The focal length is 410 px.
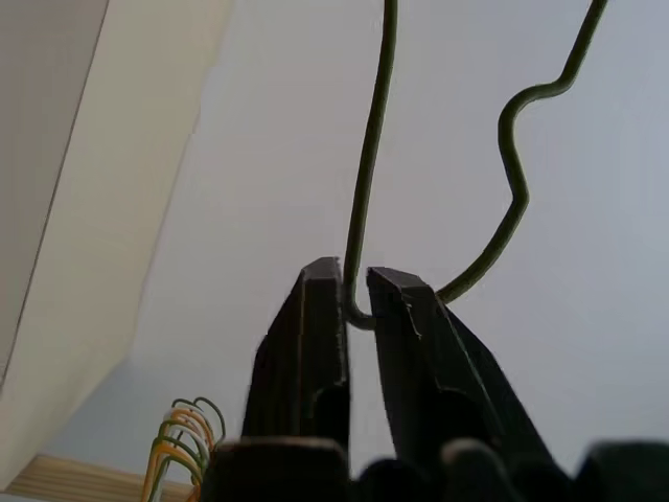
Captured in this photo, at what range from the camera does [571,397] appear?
2.287 ft

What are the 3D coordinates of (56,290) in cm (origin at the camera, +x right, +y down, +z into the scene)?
(-22.2, 3.2, 33.3)

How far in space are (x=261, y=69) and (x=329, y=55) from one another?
10.0cm

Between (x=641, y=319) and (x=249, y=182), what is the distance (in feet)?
2.25

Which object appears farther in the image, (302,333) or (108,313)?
(108,313)

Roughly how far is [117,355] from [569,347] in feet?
2.33

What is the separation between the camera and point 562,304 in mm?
671

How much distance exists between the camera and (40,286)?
30.2cm

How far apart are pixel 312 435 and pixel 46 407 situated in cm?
44.2

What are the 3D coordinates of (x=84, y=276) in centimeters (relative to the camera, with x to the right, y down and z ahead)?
(-22.7, 2.4, 37.9)

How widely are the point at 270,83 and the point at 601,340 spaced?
2.226 ft

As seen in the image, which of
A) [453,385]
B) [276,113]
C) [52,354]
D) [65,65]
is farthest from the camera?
[276,113]

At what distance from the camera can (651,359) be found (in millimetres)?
703

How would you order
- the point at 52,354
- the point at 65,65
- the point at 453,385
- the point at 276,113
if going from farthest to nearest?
the point at 276,113, the point at 52,354, the point at 65,65, the point at 453,385

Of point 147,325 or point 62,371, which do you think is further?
point 147,325

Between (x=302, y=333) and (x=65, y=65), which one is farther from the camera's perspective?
(x=65, y=65)

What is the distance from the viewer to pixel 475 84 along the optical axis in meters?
0.61

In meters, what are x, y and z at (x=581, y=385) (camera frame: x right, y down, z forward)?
(0.430, 0.230, 0.696)

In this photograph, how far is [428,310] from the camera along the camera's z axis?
75mm

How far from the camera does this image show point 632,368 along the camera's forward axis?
70.2 cm

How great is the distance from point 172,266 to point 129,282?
8.0 centimetres

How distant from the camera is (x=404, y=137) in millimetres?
615

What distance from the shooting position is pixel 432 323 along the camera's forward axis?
2.85 inches
